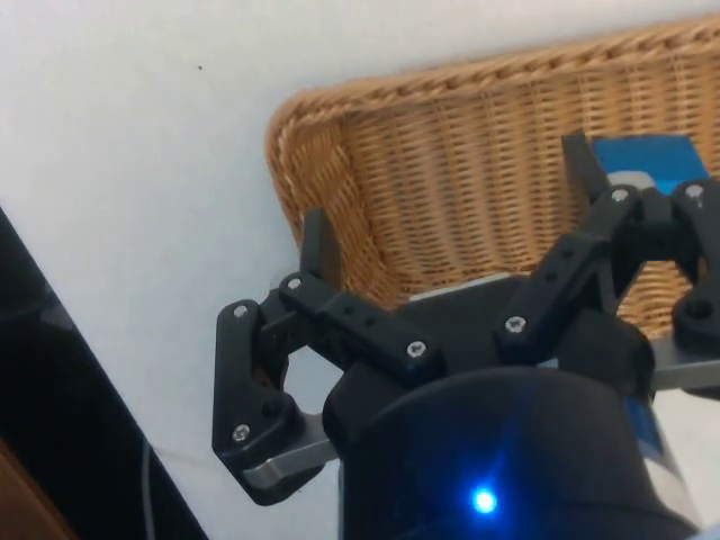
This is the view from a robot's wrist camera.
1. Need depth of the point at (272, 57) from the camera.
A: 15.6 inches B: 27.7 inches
A
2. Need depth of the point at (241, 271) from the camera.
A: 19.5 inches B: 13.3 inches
A
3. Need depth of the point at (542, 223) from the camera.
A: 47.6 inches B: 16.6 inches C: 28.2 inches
B
